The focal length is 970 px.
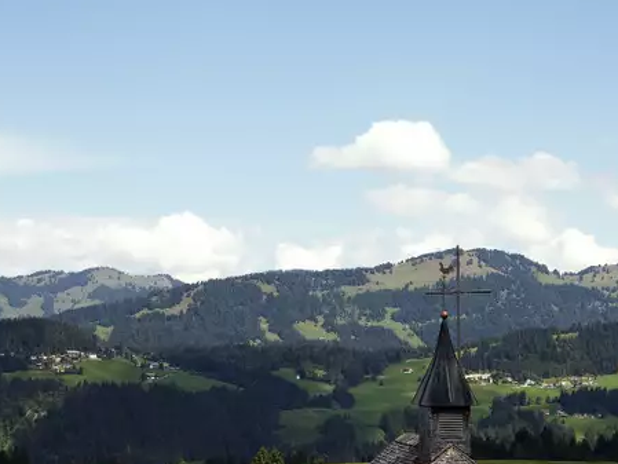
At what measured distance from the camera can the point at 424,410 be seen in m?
47.8

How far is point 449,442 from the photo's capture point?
155 feet

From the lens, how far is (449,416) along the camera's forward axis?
47.3m

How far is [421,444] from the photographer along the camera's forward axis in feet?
156

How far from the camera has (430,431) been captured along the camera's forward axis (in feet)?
155

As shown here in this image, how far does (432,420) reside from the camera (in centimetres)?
4717

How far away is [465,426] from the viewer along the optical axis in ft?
157
